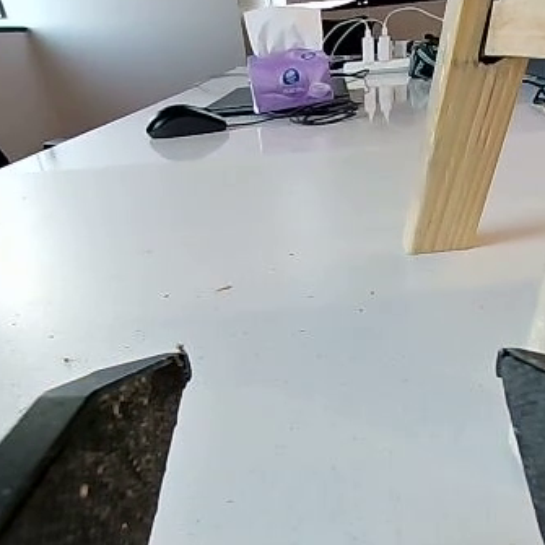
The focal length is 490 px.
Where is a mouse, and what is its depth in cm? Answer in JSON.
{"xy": [178, 121], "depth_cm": 72.6}
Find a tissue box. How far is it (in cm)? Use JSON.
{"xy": [290, 80], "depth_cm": 74.4}
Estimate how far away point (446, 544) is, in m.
0.13
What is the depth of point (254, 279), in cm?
28.9
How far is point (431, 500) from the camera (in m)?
0.14
